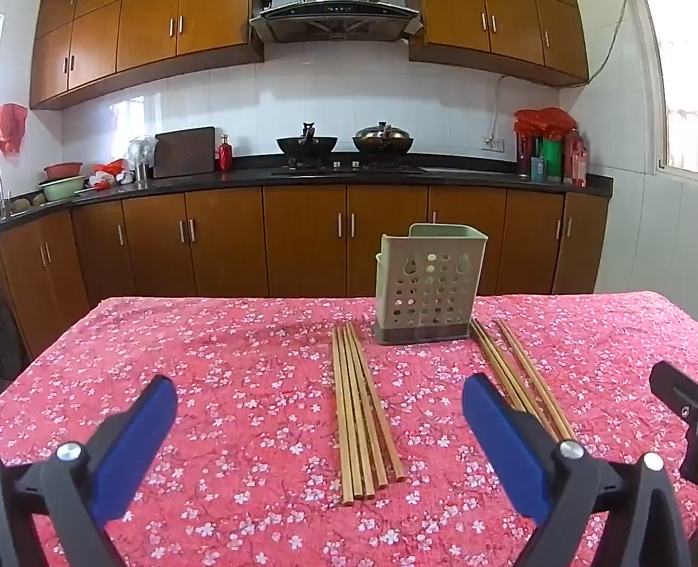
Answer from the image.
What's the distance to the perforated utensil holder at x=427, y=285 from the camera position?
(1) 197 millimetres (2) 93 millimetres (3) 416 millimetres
3
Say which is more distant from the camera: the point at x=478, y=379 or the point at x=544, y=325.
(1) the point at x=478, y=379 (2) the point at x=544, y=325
2
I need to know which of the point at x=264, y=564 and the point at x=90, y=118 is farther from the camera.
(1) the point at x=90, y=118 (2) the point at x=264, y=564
1
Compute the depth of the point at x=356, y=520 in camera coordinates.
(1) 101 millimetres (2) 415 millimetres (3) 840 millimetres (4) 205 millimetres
4
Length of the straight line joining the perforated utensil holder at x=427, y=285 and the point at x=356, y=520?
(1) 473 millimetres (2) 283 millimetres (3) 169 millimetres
2
